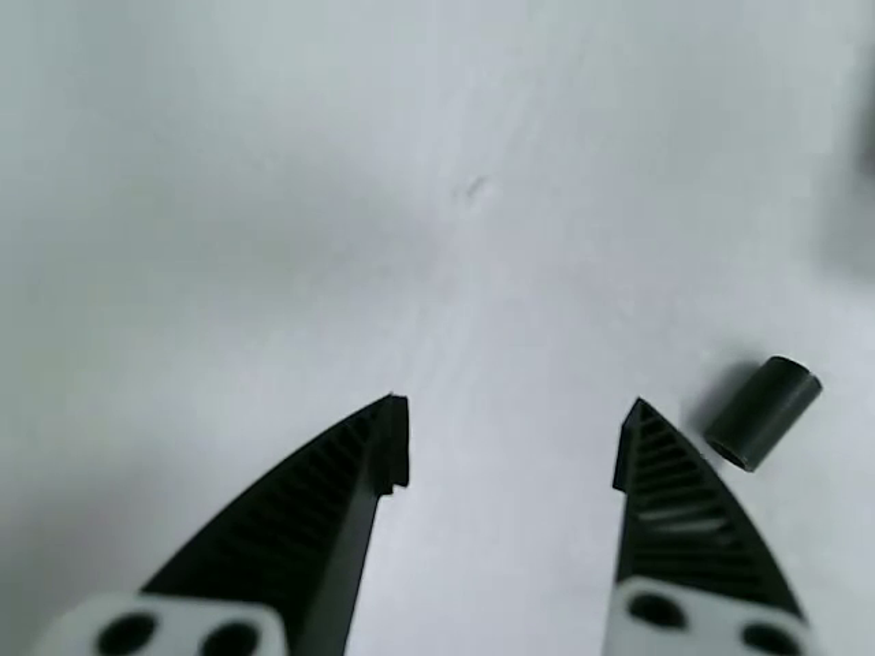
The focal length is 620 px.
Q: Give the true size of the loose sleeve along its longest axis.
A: The estimate for the length of the loose sleeve is 35 mm.
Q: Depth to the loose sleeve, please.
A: From the viewpoint of this photo, the loose sleeve is 181 mm away.
